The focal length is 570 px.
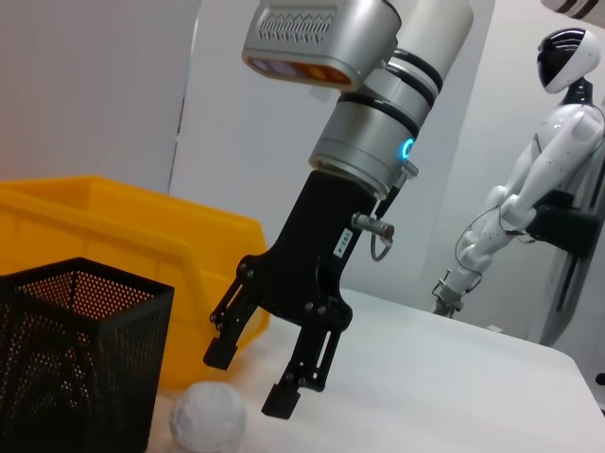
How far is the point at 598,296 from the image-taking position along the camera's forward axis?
1.935 metres

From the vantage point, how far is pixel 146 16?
2.334ft

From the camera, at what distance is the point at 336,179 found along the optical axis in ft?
1.189

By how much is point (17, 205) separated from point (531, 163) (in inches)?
73.57

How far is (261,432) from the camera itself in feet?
1.377

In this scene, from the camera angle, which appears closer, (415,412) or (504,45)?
(415,412)

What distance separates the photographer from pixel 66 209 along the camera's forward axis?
437 millimetres

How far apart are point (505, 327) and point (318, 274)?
2.381 m

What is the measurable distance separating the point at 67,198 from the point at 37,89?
11.3cm

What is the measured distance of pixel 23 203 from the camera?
444 millimetres

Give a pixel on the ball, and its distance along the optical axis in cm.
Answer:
(207, 421), 35.9 cm

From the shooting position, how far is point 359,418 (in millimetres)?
471

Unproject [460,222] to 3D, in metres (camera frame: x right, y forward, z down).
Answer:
(0.708, 2.488, -0.029)

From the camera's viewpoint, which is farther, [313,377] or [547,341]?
[547,341]

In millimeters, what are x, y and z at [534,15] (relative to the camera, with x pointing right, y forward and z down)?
(941, 2299, -846)

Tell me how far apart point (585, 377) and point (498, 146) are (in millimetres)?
963

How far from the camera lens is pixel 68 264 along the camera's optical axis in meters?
0.360

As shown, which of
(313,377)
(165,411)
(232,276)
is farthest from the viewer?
(232,276)
